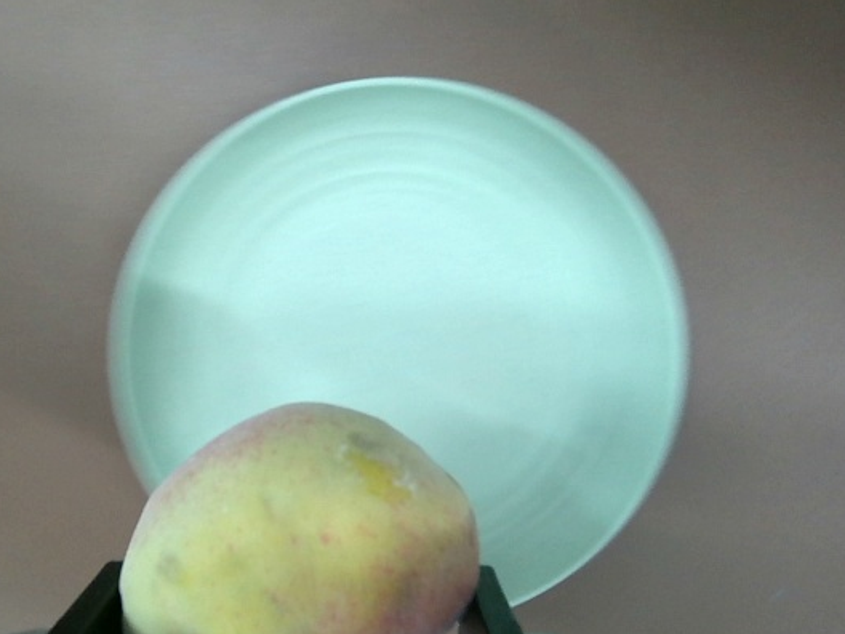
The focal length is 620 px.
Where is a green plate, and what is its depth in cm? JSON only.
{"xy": [407, 252], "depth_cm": 25.8}
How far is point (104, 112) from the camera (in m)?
0.26
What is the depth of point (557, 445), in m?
0.27
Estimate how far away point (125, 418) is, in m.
0.27
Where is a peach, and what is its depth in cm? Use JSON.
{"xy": [306, 549], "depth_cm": 11.5}
